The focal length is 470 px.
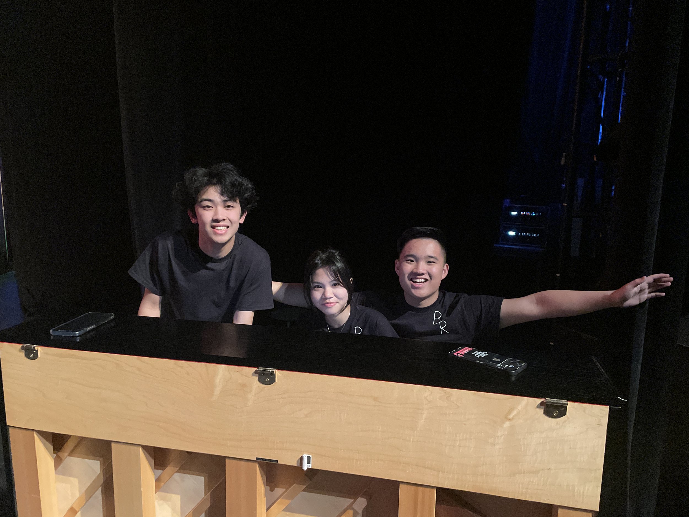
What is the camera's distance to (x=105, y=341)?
3.99 ft

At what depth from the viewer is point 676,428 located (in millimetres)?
1391

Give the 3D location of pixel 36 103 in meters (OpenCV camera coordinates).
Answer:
(-1.03, -0.52, 1.58)

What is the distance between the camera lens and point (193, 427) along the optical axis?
1.12 m

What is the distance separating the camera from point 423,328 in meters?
1.43

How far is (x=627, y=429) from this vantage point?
4.33 ft

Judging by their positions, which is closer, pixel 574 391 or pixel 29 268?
pixel 574 391

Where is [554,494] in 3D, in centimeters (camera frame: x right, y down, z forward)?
(43, 49, 98)

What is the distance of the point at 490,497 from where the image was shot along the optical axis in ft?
3.65

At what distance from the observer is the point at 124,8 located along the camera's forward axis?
1.47 metres

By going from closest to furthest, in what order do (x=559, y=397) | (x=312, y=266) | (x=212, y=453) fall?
(x=559, y=397), (x=212, y=453), (x=312, y=266)

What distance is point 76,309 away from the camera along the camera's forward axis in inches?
59.0

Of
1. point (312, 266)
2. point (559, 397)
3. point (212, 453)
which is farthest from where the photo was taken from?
point (312, 266)

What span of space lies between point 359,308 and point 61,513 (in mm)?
998

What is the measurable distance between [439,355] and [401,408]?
0.21m

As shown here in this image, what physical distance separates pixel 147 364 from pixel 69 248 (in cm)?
76

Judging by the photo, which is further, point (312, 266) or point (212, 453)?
point (312, 266)

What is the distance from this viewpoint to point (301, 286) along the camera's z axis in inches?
58.8

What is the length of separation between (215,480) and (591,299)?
111cm

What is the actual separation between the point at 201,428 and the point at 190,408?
0.18ft

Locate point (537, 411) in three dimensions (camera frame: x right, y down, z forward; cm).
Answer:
(39, 31, 96)

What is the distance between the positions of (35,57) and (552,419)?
1847mm

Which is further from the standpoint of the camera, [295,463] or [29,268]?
[29,268]
